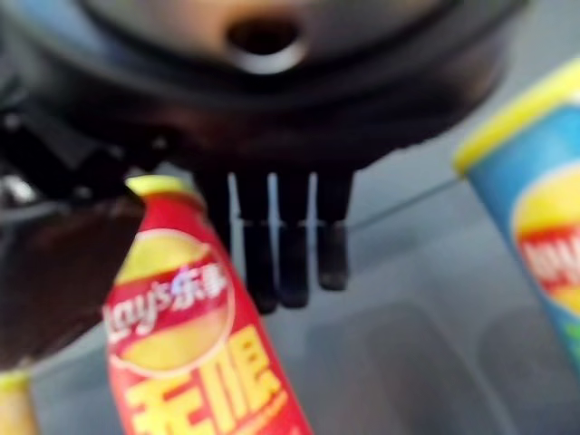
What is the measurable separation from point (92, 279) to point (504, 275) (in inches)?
8.89

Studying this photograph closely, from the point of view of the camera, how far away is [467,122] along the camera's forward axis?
0.201 meters

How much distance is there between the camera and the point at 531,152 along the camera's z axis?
0.076 m

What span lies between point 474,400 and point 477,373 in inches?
0.68

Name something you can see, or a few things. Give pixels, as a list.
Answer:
- red can (191,344)

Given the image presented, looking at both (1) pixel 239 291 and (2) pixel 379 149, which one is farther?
(1) pixel 239 291

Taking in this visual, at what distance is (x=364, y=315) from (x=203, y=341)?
148mm

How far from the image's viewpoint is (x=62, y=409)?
29.7cm

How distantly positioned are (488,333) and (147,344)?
0.204 metres

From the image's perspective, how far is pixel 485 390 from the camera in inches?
7.04

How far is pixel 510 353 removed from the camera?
6.96 inches

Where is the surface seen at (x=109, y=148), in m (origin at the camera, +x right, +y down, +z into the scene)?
(-0.039, -0.017, 0.059)

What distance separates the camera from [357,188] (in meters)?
0.222

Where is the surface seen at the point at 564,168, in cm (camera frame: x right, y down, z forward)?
(7.2, -1.5, 7.1)

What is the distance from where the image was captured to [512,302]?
0.180 m

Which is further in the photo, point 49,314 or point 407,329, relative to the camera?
point 407,329

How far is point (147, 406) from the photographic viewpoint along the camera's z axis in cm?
8.6

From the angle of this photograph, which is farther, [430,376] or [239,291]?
[430,376]
